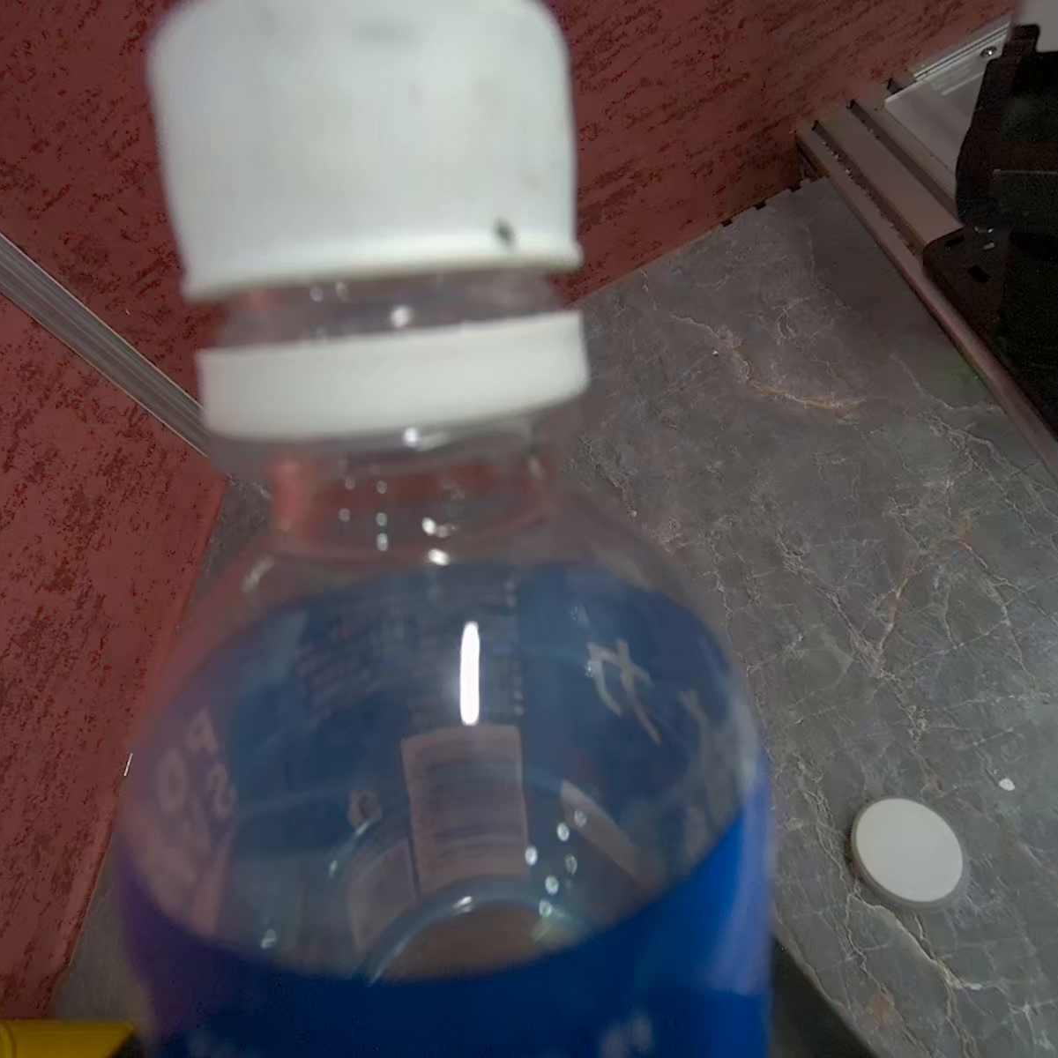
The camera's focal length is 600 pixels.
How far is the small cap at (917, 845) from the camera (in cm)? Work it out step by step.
Real size ≈ 4.0 cm
Edges: (874, 888), (944, 819)
Apparent size = √((944 − 874)² + (888 − 819)²) = 98 px
Depth = focal length × real size / apparent size = 600 × 4.0 / 98 = 24.5 cm
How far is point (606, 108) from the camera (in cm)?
53.2
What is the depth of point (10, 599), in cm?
54.1
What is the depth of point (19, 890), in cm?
48.4
